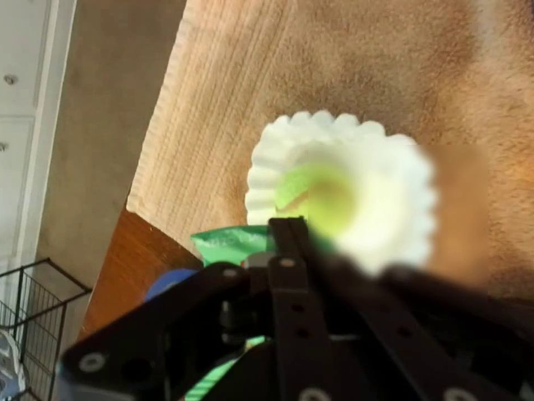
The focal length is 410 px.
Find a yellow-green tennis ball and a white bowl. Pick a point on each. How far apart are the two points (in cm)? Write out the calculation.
Yellow-green tennis ball: pixel (315, 187), depth ≈ 30.3 cm
White bowl: pixel (384, 163), depth ≈ 29.0 cm
Gap in the image plane ≈ 4.9 cm
Depth gap = 30.3 − 29.0 = 1.3 cm
Straight-line distance = √(gap in the image plane² + depth gap²) = √(4.9² + 1.3²) = 5.1 cm
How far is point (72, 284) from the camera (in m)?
1.787
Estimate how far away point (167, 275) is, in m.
0.433
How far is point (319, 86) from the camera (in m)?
0.341
